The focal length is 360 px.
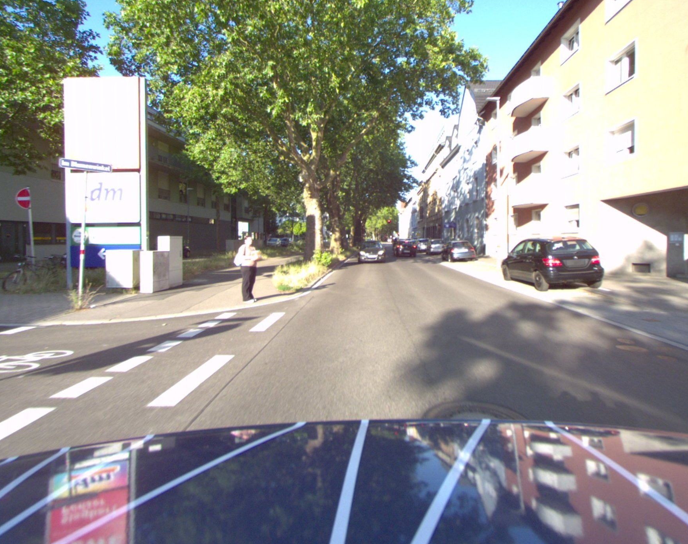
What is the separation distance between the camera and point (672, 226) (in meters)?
12.0

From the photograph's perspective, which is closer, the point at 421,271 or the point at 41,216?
the point at 421,271

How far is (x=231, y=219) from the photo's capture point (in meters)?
52.2

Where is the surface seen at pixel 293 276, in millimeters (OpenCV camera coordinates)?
(-1936, 115, 14399)

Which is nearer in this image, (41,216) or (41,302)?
(41,302)

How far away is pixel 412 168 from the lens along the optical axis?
43.4 metres

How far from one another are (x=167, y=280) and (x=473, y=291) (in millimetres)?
9215

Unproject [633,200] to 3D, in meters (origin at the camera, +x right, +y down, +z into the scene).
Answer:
(11.03, -2.70, 12.78)

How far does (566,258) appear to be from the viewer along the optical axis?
9.85 meters

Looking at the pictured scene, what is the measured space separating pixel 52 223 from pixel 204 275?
1619 cm

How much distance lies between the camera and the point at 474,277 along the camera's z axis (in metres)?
15.5

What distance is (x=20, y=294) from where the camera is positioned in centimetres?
1042

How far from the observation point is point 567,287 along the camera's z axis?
9983mm

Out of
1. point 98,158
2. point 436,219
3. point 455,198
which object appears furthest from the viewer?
point 436,219

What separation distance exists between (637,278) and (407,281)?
8.72 meters

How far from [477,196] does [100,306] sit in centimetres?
3045

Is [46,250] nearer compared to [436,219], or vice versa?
[46,250]

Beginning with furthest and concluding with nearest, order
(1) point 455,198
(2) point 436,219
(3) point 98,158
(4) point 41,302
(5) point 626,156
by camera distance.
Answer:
(2) point 436,219, (1) point 455,198, (5) point 626,156, (3) point 98,158, (4) point 41,302

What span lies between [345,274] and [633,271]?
462 inches

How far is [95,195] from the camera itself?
10448mm

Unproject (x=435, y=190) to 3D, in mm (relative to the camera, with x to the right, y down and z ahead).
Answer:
(14686, -13024, 55389)

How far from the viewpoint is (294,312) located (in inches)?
333

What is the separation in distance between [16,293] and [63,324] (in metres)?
4.59
